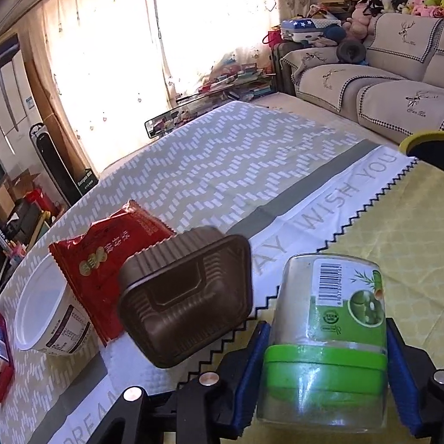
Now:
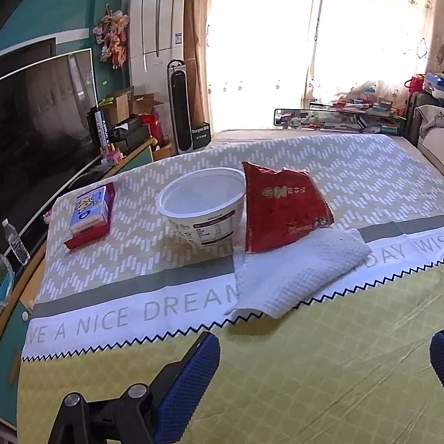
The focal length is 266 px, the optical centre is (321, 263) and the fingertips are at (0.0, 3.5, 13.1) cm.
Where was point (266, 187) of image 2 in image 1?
[79, 263]
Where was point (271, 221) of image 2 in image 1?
[107, 296]
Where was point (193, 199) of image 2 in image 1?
[46, 302]
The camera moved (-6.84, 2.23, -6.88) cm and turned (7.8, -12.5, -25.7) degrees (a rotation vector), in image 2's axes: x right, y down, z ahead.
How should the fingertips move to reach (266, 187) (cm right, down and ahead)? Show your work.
Same point in image 1: (79, 263)
Lens distortion: too large to triangulate
Estimated depth: about 22.1 cm
Right of the camera: about -4.8 cm
Down from the camera: about -6.6 cm
From the fingertips = (right, down, depth) - fingertips = (-4.8, -6.6, 22.1) - (0.0, 3.5, 13.1) = (-4.8, -10.1, 9.0) cm
Between the fingers? no
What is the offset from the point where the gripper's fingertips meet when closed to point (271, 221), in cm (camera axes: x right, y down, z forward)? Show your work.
Same point in image 1: (107, 296)
Lens distortion: too large to triangulate
Estimated depth: about 23.2 cm
Right of the camera = (x - centre x) * depth / focal length = (271 - 321) * 23.2 / 266 = -4.4 cm
Down from the camera = (y - centre y) * depth / focal length = (221 - 263) * 23.2 / 266 = -3.7 cm
From the fingertips = (right, down, depth) - fingertips = (-4.4, -3.7, 23.2) - (0.0, 3.5, 13.1) = (-4.4, -7.2, 10.1) cm
Between the fingers? no
